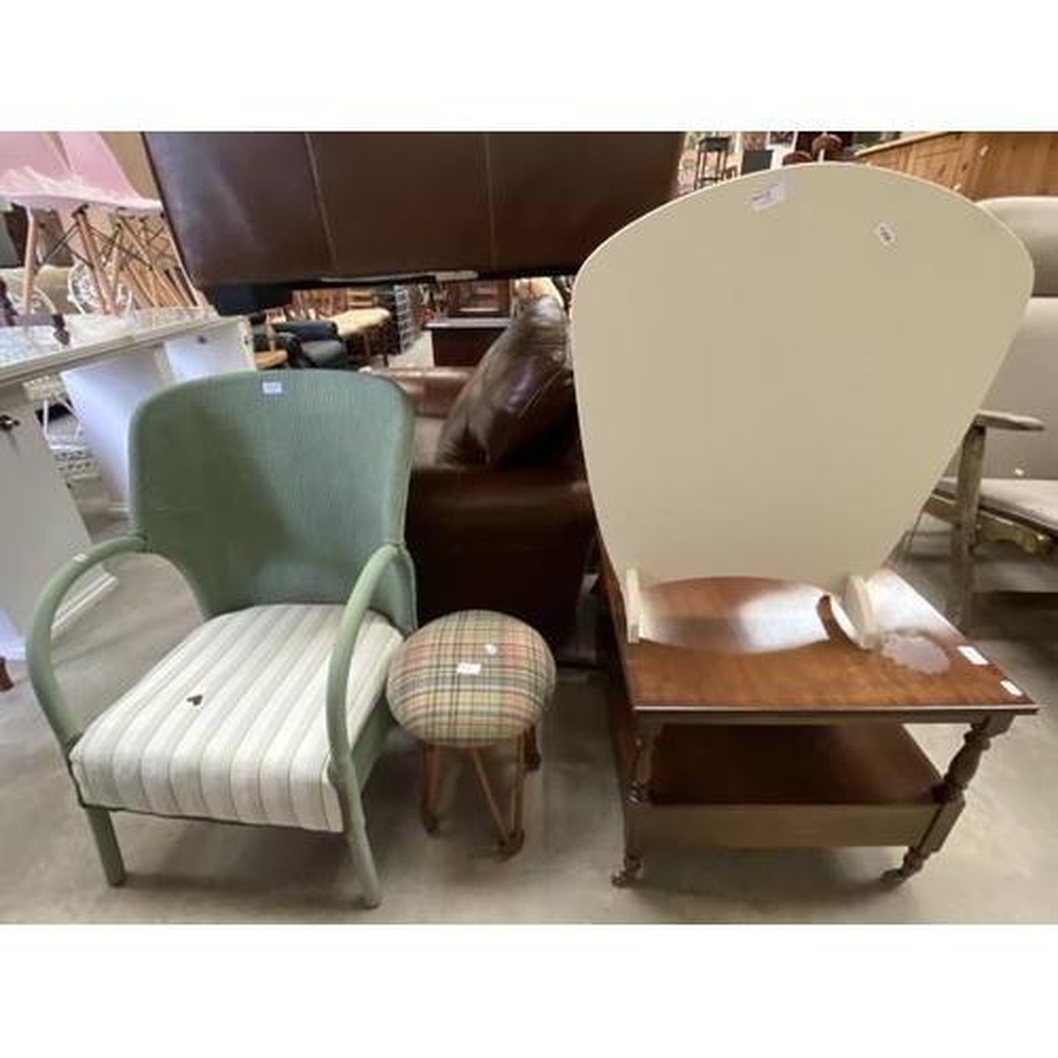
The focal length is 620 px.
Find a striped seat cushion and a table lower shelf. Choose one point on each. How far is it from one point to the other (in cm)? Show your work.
Striped seat cushion: pixel (235, 720), depth ≈ 87.8 cm
Table lower shelf: pixel (779, 783), depth ≈ 91.6 cm
Difference across the image ≈ 79.8 cm
Depth difference = 91.6 - 87.8 = 3.8 cm
Distance = √(difference across the image² + depth difference²) = √(79.8² + 3.8²) = 79.9 cm
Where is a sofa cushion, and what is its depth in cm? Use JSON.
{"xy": [515, 392], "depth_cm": 115.3}
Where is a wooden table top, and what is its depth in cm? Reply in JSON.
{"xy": [803, 654], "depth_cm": 86.4}
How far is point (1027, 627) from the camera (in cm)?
151.1
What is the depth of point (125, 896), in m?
0.968
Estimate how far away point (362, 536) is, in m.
1.057
